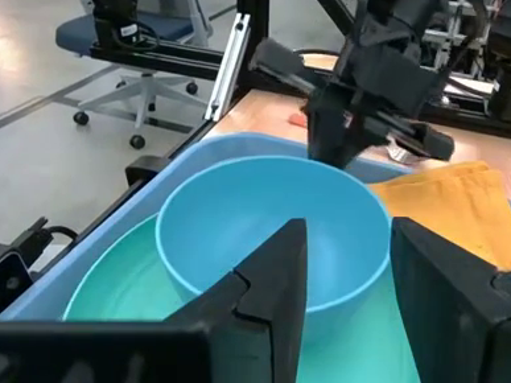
Quick check: fingertips to the blue tray near (41, 305), along the approach axis, how far? Give it in cm.
14.1 cm along the approach axis.

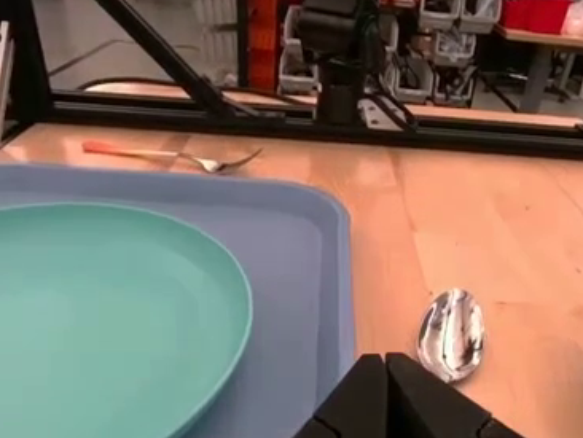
Quick check: fingertips to the spoon near (449, 340), along the approach axis, how far? Give it in cm.
18.5 cm along the approach axis.

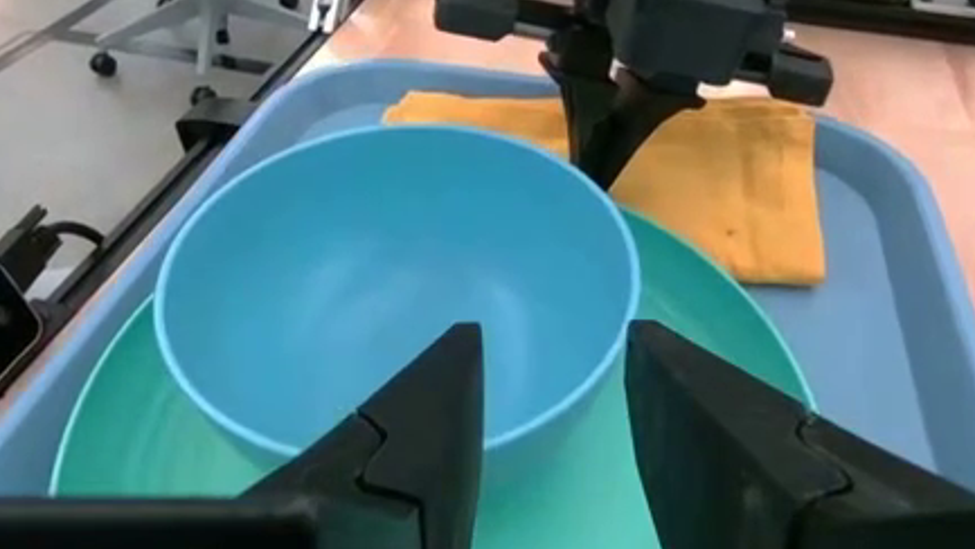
Quick check: fingertips to the blue tray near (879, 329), along the approach axis, how far? Give it in cm.
18.4 cm along the approach axis.

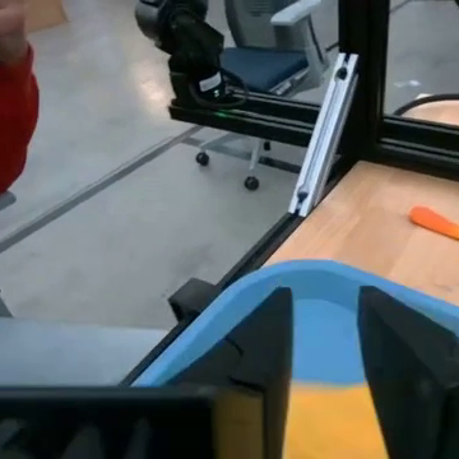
Quick check: fingertips to the yellow napkin near (342, 435), along the approach axis, how far? Give it in cm.
6.5 cm along the approach axis.

